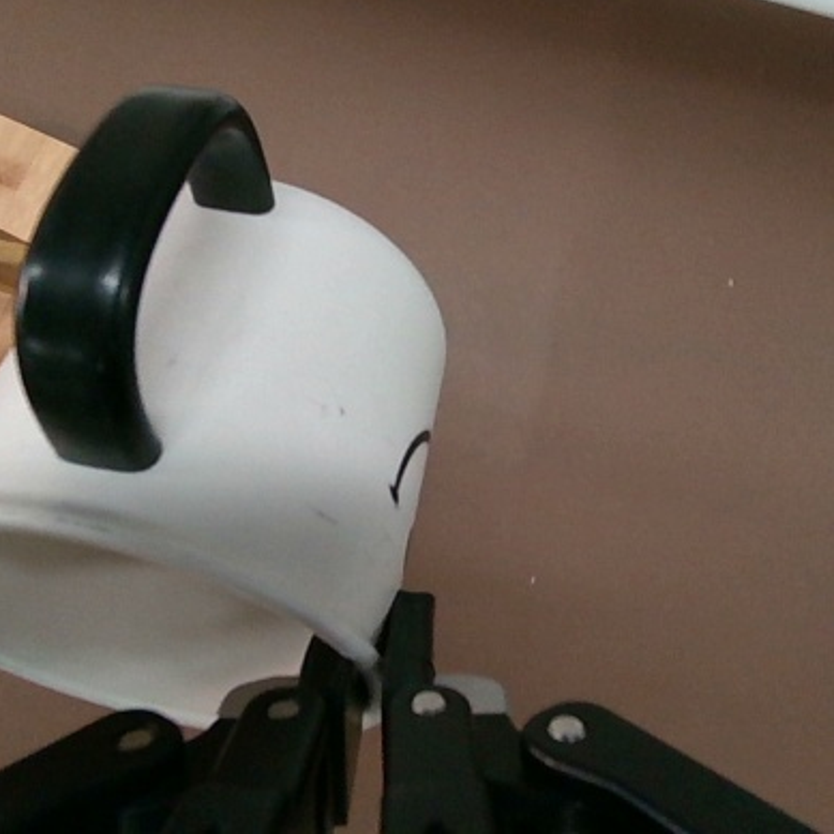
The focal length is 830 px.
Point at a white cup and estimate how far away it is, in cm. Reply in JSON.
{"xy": [174, 492], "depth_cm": 12.7}
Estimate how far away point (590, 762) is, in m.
0.102
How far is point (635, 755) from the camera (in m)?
0.104
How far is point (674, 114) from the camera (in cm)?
53.9
